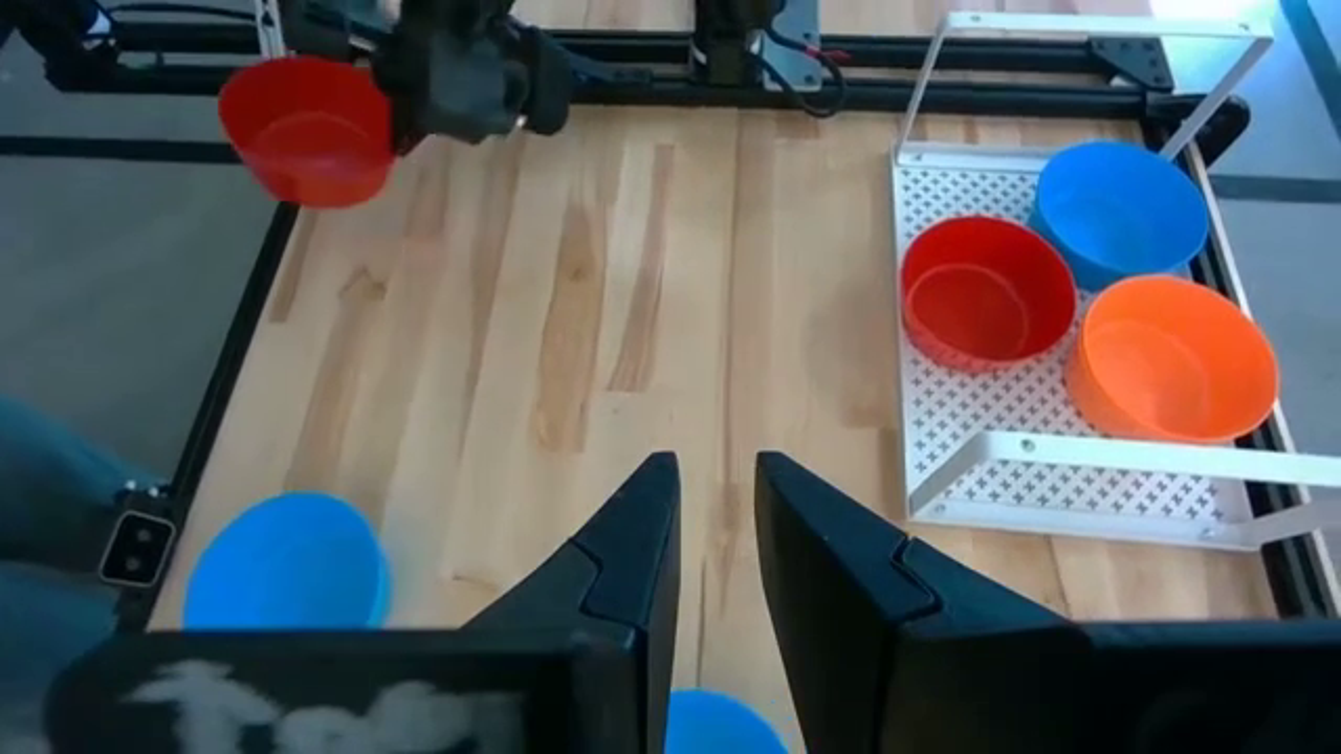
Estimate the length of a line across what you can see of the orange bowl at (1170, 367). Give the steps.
Real size: about 12.5 cm
Edges: (1073, 351), (1278, 367)
Size in pixels = sqrt((1278 - 1073)^2 + (367 - 351)^2) = 206 px
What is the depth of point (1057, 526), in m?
0.445
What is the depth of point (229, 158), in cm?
169.0
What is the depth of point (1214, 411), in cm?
45.0
